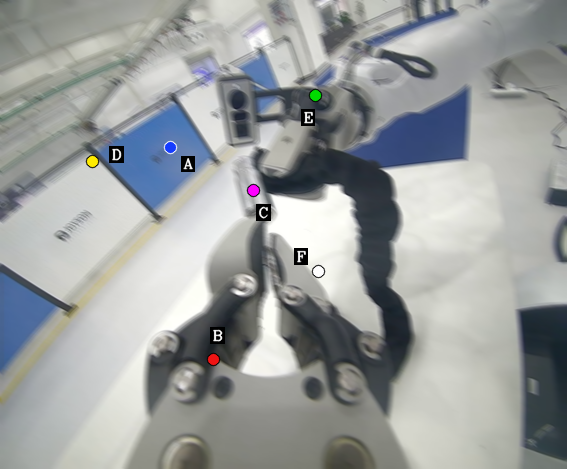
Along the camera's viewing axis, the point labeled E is 14.8 cm out.
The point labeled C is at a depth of 13.7 cm.
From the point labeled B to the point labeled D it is 328.3 cm.
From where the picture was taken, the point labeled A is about 302.5 cm away.
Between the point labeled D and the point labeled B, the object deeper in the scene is the point labeled D.
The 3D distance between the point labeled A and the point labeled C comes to 347.9 cm.
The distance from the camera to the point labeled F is 40.6 cm.
